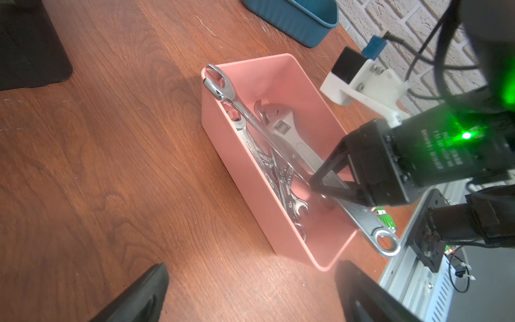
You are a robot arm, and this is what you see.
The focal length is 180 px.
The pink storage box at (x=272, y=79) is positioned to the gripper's right.
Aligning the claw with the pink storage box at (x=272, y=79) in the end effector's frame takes 2.9 cm right and 6.9 cm up.
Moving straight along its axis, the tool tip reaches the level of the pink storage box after 25.6 cm.
